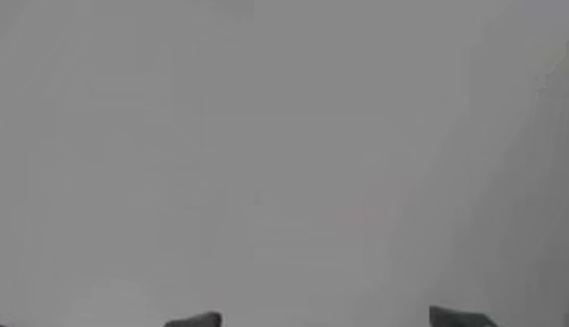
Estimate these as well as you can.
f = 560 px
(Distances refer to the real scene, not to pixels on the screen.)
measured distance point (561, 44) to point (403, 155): 23 cm
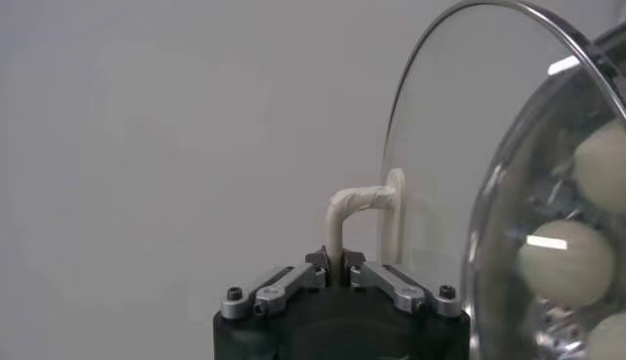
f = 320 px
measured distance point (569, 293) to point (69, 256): 71 cm
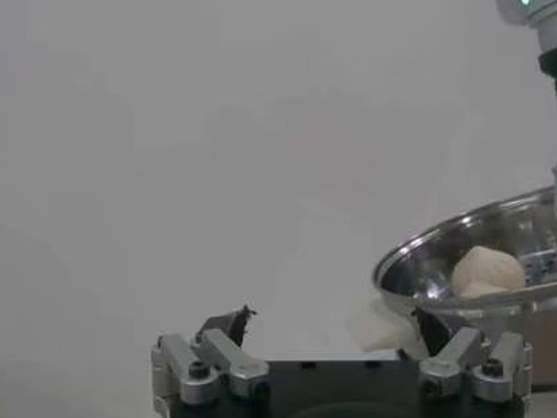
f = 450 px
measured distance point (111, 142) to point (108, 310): 26 cm
